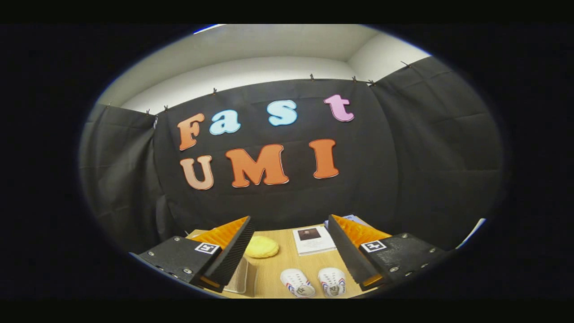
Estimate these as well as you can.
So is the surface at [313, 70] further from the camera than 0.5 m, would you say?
Yes
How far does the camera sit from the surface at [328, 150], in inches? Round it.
35 in
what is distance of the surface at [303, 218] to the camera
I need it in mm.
892 mm
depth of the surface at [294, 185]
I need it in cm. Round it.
88 cm
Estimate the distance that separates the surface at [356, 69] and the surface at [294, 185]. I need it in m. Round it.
1.53 m
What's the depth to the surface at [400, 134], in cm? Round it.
85 cm
